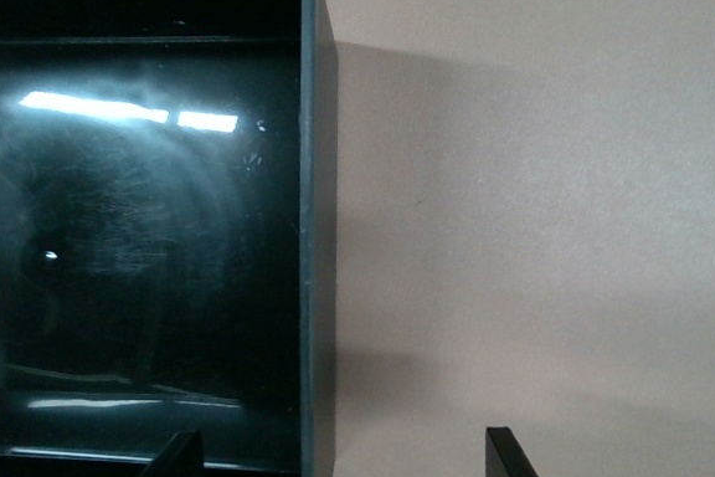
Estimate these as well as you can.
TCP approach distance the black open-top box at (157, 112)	8.7 cm
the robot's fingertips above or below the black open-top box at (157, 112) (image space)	below
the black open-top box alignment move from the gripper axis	left: 9.6 cm and up: 12.5 cm
